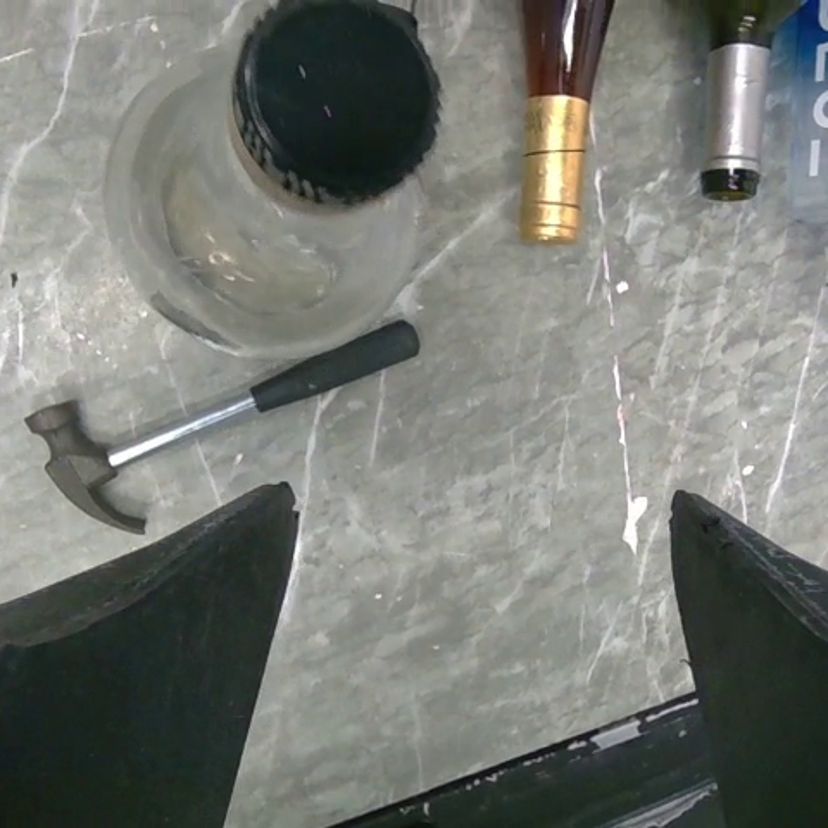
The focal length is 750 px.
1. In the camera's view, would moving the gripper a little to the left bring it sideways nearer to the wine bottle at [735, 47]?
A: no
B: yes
A
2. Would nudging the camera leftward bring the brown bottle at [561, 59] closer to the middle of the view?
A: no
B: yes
A
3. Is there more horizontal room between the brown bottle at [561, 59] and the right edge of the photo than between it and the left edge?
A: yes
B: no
B
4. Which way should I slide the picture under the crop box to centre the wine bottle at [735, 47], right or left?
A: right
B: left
B
